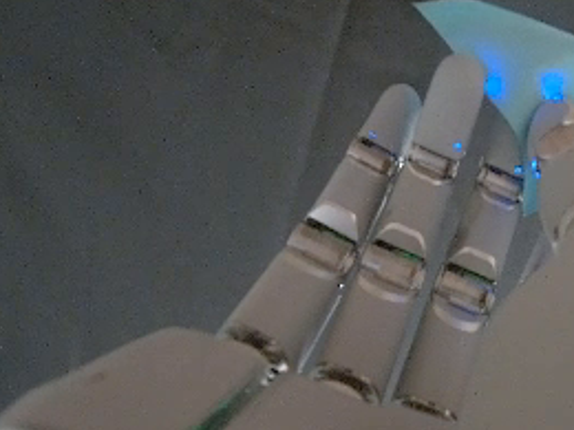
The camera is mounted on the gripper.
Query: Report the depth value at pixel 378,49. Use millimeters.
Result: That's 429 mm.
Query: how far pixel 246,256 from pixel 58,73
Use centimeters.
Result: Looks like 21.2 cm.
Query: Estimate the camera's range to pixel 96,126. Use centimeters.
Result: That's 52.5 cm.
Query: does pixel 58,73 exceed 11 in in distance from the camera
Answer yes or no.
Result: yes
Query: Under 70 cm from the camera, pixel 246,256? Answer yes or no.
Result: yes
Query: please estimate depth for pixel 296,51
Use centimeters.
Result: Close to 45.1 cm.
